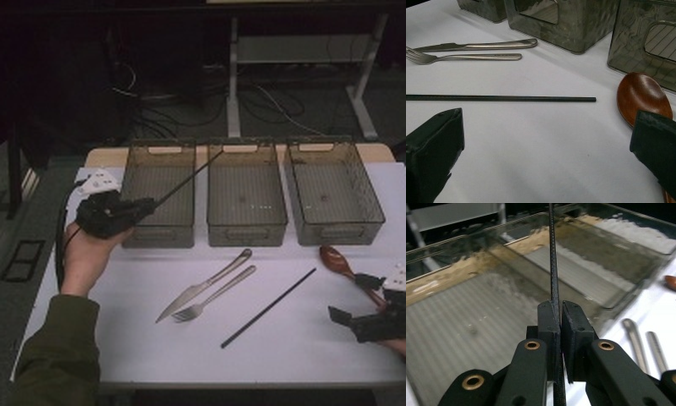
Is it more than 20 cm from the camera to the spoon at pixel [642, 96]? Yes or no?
No
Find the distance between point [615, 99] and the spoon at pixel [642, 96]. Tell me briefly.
Just about 2.5 cm.
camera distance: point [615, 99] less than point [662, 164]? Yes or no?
No
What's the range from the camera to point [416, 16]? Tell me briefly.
About 40.6 cm from the camera.
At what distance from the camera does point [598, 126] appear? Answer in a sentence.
The camera is 16.4 cm from point [598, 126].
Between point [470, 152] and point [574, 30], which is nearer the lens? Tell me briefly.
Should be point [470, 152].
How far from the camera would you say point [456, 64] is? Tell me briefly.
About 25.3 cm from the camera.
